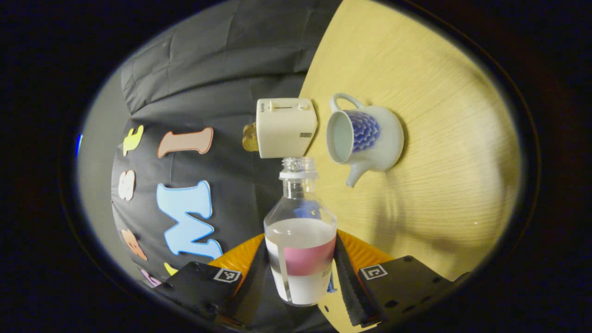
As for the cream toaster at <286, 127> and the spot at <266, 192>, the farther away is the spot at <266, 192>.
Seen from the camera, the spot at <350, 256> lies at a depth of 89 mm.
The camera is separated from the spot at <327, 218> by 111 mm.
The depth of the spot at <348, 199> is 251 mm.
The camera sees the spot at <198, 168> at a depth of 510 mm.
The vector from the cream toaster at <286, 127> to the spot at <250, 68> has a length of 366 mm.
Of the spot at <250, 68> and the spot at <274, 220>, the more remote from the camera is the spot at <250, 68>.
